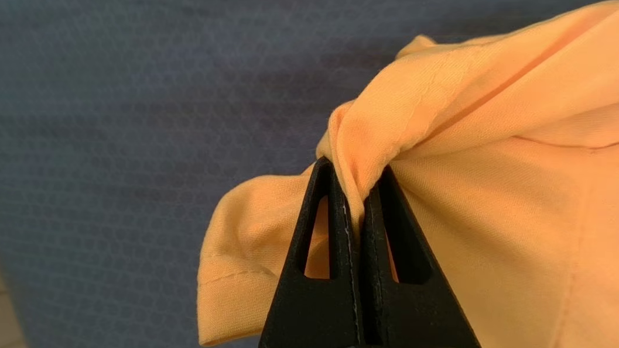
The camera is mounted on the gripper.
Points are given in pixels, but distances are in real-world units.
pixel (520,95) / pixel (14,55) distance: 242 millimetres.
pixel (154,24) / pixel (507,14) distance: 156 millimetres.
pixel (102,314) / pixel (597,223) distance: 201 millimetres.
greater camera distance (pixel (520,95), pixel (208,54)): Pixel (208,54).
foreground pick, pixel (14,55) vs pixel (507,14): Pixel (507,14).
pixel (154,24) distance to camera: 184 millimetres.
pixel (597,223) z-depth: 123 millimetres.
